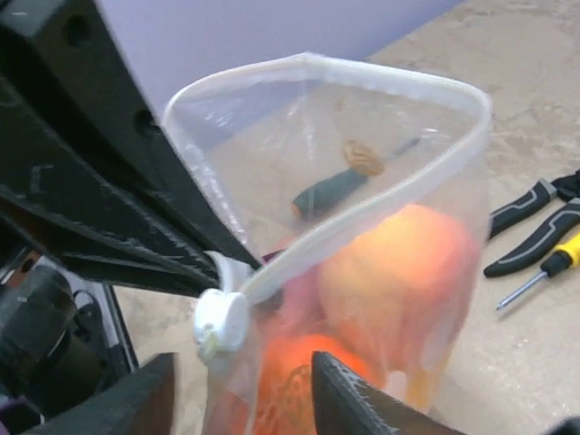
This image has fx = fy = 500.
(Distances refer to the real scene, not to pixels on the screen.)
[INFO] pixel x=388, y=10 to pixel x=59, y=53 dist: 27.3 in
[INFO] pixel x=49, y=60 distance from lens: 4.4 in
[INFO] depth to pixel x=388, y=10: 28.7 in
[INFO] pixel x=59, y=53 depth from viewpoint: 4.5 in
[INFO] pixel x=345, y=17 camera depth: 27.6 in
[INFO] camera depth of pixel x=492, y=7: 28.1 in
[INFO] point-to-point distance pixel x=29, y=247–pixel x=49, y=60: 3.3 in
